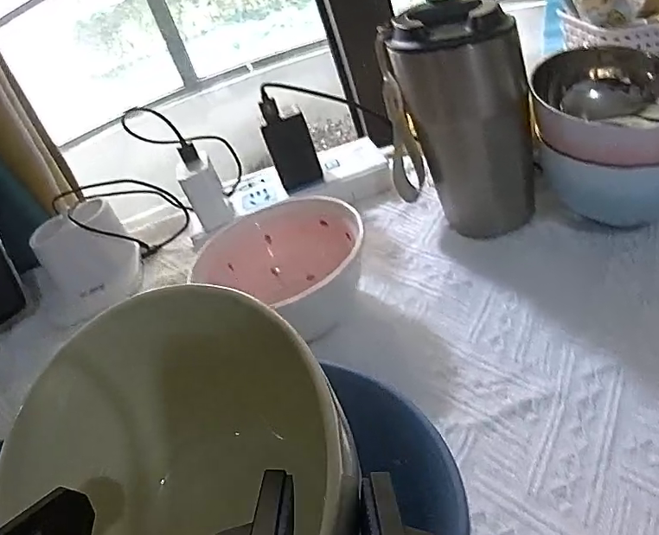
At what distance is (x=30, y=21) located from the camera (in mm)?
1597

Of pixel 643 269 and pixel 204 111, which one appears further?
pixel 204 111

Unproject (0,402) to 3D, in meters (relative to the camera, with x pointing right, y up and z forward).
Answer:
(-0.283, -0.106, 0.382)

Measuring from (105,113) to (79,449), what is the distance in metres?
2.018

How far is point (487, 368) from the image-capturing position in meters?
0.283

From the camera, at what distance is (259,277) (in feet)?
1.263

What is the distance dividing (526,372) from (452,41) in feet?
0.629

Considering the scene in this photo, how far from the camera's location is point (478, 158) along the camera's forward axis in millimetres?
333

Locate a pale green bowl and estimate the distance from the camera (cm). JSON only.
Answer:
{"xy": [166, 436], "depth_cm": 15.7}

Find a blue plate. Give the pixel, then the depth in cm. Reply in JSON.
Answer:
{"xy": [407, 462], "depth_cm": 17.2}

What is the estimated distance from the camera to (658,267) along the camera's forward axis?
0.298 m

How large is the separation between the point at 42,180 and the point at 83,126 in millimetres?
1647

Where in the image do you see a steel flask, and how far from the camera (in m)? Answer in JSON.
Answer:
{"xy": [461, 118], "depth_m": 0.317}

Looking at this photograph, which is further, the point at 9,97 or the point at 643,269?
the point at 9,97

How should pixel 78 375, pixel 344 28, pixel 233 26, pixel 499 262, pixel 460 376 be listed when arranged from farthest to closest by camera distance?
pixel 233 26 > pixel 344 28 > pixel 499 262 > pixel 460 376 > pixel 78 375

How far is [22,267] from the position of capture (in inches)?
20.19

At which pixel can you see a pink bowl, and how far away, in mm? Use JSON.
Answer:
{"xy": [288, 264], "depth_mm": 387}

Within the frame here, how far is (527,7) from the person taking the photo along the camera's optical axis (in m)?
1.819

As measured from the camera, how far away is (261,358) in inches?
5.64

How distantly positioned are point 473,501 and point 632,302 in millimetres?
159

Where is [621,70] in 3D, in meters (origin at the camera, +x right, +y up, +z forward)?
(0.201, 0.145, 0.315)
